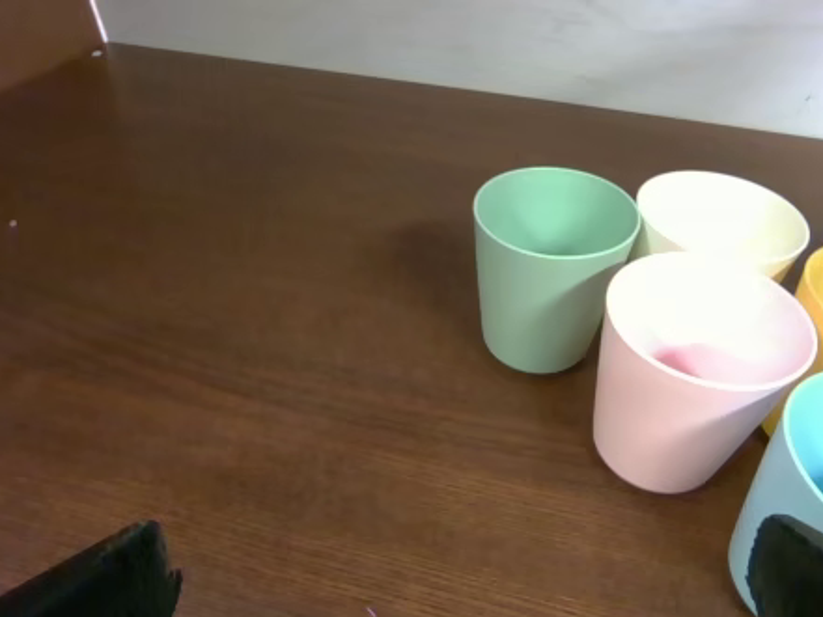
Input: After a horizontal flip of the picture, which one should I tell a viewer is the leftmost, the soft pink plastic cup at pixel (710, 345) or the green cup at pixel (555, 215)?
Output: The soft pink plastic cup.
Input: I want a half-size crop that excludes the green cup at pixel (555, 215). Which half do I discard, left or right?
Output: Right.
